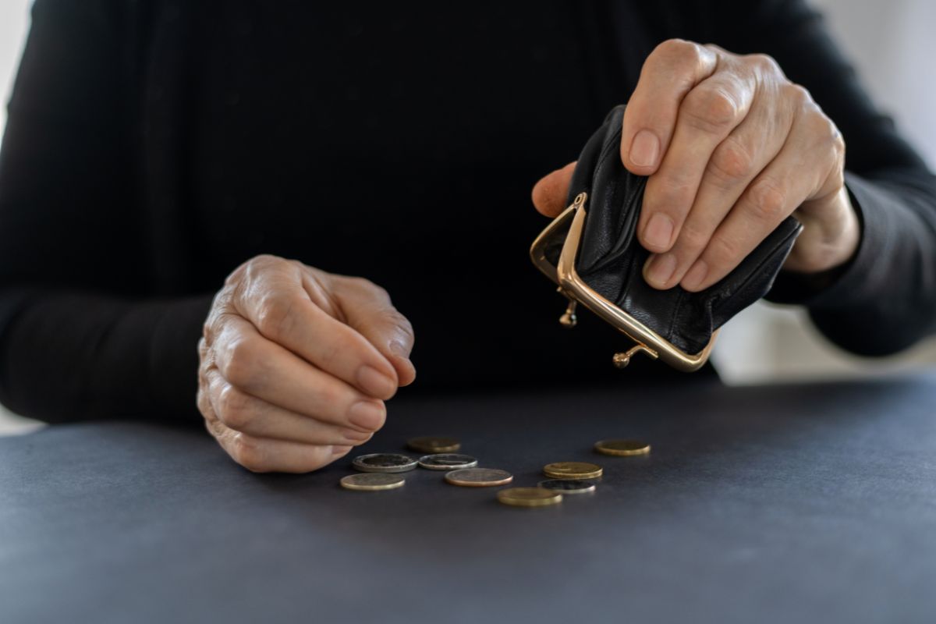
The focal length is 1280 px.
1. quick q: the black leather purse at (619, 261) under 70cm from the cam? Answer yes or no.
yes
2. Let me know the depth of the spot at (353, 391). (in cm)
Its depth is about 45.3cm.
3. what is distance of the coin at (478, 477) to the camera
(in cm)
Roughly 44.9cm.
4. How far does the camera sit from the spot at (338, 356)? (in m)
Approximately 0.449m.
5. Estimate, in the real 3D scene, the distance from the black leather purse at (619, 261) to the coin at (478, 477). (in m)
Best guess: 0.096m.
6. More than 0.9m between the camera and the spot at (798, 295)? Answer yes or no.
no
